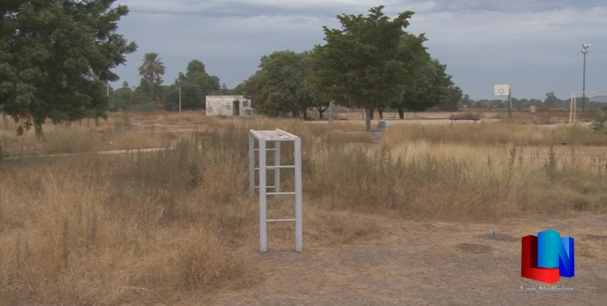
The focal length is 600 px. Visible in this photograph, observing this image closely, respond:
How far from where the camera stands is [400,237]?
712cm

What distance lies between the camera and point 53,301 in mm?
4648

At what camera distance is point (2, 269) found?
509 centimetres

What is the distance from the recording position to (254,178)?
9.38 m

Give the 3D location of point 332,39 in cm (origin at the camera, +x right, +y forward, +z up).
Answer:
(131, 2698, 514)

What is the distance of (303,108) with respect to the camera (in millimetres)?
55094

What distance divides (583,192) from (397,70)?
16.4 meters

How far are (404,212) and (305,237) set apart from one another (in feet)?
6.37

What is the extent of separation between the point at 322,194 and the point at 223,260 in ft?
13.8

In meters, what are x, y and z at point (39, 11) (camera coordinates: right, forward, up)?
(-4.91, 11.13, 2.63)

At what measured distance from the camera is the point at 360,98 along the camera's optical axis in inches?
1085

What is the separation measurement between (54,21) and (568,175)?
9640mm

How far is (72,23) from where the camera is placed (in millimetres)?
11383

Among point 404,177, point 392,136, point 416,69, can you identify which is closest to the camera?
point 404,177

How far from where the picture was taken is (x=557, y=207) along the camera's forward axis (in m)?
8.80

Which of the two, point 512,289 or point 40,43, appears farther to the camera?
point 40,43

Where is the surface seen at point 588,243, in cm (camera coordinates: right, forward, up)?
(321, 677, -102)

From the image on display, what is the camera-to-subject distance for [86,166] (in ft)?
35.1

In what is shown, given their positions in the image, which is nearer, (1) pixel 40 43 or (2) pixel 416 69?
(1) pixel 40 43

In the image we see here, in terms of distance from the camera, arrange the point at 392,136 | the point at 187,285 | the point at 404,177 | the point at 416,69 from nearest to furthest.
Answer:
the point at 187,285, the point at 404,177, the point at 392,136, the point at 416,69

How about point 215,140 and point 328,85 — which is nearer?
point 215,140

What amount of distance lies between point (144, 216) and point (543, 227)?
5018mm

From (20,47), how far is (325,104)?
47.2m
